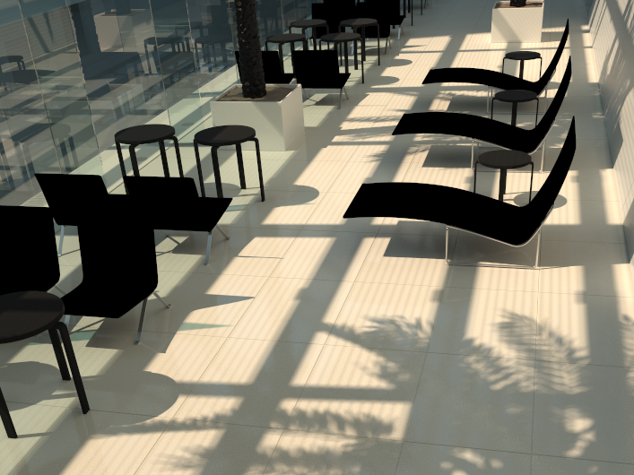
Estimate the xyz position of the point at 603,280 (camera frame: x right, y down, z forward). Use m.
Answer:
(2.53, 0.38, 6.89)

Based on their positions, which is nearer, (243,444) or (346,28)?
(243,444)

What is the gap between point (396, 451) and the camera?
4888 millimetres

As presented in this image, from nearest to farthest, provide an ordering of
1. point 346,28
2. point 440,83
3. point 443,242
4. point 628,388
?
point 628,388, point 443,242, point 440,83, point 346,28

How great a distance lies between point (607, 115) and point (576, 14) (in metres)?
9.03

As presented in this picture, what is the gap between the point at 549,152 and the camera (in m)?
10.2

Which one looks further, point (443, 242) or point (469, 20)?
point (469, 20)

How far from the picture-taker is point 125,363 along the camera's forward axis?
241 inches

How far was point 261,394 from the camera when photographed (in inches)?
220

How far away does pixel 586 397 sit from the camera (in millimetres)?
5291

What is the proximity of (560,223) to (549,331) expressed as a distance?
225 centimetres

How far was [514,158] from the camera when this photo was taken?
850cm

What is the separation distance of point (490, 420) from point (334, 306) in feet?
6.70

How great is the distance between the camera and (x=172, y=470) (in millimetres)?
4867

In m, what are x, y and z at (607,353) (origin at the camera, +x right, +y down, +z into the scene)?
(2.20, 0.87, 5.79)

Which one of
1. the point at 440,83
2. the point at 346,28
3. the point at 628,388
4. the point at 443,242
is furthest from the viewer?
the point at 346,28

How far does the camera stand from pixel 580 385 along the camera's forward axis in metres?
5.43

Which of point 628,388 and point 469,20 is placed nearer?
point 628,388

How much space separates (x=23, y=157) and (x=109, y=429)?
3895mm

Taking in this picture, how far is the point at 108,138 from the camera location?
9848 millimetres

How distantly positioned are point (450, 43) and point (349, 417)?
13.2 meters

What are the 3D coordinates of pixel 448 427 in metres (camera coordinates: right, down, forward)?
(0.88, 1.26, 5.09)

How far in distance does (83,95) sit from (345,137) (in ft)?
13.3
